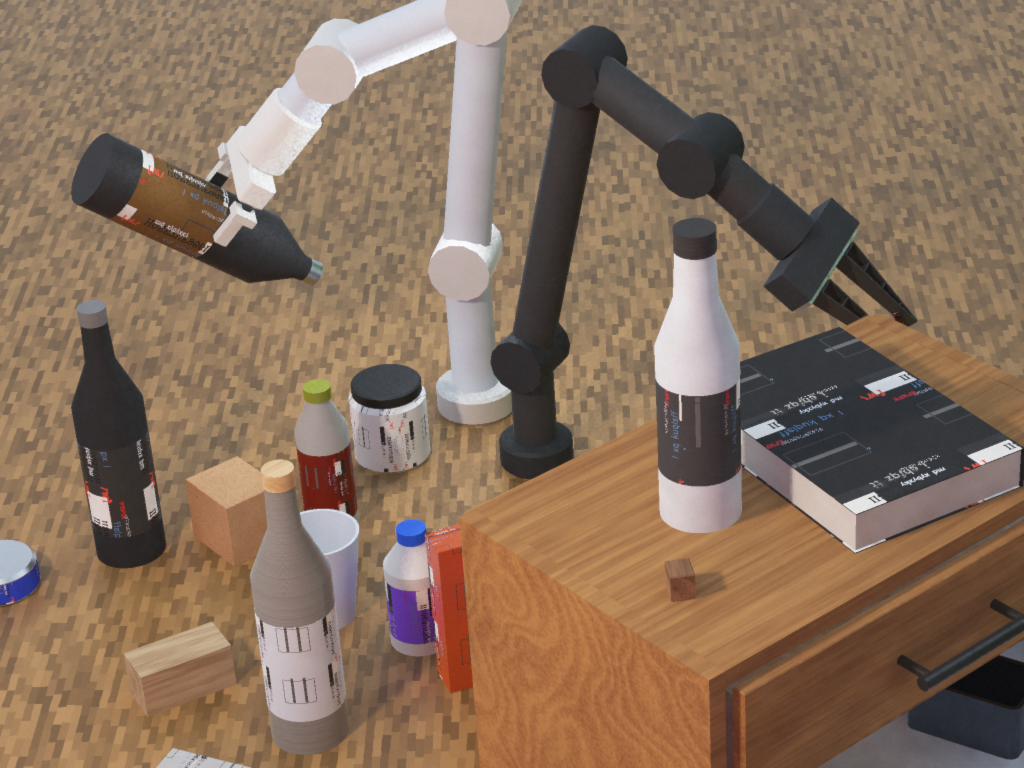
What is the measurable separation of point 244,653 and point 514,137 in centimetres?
126.2

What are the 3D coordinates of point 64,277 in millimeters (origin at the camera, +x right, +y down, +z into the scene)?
(-597, -142, 3185)

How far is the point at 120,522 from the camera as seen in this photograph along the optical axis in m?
2.55

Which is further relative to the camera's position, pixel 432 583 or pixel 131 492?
pixel 131 492

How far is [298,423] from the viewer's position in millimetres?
2565

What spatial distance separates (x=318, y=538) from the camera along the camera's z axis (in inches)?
97.61

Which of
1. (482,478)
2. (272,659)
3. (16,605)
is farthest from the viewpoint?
(482,478)

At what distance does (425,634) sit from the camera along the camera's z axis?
2400mm

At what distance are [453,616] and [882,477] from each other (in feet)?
2.31

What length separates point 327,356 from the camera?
2.96 meters

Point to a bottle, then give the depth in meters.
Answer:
[698,392], 1.662 meters

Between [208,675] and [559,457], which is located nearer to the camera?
[208,675]

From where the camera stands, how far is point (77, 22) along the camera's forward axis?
3991 millimetres

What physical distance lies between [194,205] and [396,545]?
21.82 inches

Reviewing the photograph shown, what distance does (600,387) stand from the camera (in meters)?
2.85

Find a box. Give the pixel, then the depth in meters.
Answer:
(229, 509), 2.535 meters

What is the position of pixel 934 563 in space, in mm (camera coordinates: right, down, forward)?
(299, 127, 1691)

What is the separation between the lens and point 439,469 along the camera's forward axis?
2.72m

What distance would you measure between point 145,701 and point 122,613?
0.19 meters
